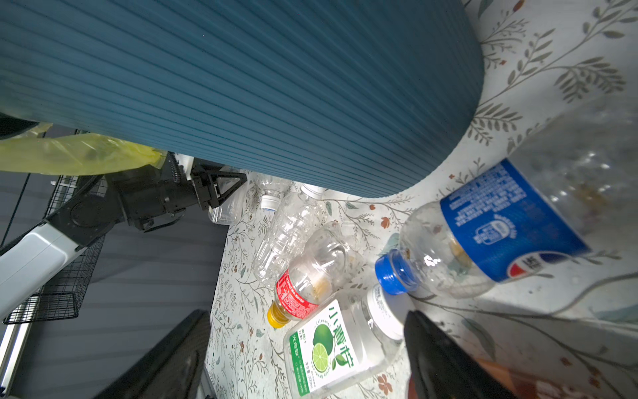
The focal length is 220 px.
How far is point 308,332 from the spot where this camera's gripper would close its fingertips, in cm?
16.5

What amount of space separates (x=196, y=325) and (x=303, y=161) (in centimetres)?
10.7

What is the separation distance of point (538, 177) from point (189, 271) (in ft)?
2.489

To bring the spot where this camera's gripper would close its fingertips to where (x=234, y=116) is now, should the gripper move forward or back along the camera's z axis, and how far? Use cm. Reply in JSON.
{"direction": "forward", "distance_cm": 2.0}

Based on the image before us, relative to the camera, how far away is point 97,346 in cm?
54.4

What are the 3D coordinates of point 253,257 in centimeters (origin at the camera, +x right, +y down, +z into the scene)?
(-11.9, 12.8, 48.7)

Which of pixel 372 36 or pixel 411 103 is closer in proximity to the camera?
pixel 372 36

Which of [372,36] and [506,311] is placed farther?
[506,311]

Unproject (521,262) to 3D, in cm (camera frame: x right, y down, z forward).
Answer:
(11.0, 3.2, 11.4)

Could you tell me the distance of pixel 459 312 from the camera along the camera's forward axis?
0.168 meters

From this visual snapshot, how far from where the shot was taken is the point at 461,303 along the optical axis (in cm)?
16.8

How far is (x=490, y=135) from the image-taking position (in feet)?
0.579

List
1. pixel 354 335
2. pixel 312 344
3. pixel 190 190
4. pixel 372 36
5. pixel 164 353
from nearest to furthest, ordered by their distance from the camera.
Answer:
1. pixel 164 353
2. pixel 372 36
3. pixel 354 335
4. pixel 312 344
5. pixel 190 190

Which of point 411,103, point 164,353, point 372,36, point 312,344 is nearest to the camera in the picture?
point 164,353

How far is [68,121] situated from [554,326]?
28.3cm

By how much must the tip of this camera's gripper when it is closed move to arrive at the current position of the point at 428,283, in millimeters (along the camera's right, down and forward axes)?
(81, 4, 53)

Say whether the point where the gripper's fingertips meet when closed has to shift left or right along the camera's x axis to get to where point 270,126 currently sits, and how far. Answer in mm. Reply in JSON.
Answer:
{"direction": "left", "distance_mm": 20}

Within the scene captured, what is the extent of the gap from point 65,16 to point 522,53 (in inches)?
10.47

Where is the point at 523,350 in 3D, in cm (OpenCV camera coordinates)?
(13.3, 9.0, 13.8)

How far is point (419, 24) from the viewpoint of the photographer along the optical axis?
0.404 feet

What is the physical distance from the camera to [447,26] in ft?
0.459

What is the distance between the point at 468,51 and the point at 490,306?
17.2 cm

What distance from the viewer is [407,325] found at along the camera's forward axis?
0.094 m

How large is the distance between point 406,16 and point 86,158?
192mm

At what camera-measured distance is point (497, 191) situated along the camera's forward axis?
11.7cm

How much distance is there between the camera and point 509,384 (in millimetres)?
109
